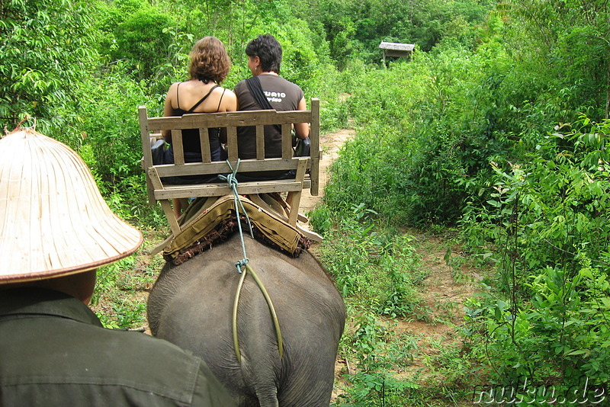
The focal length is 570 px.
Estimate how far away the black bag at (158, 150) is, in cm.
382.8
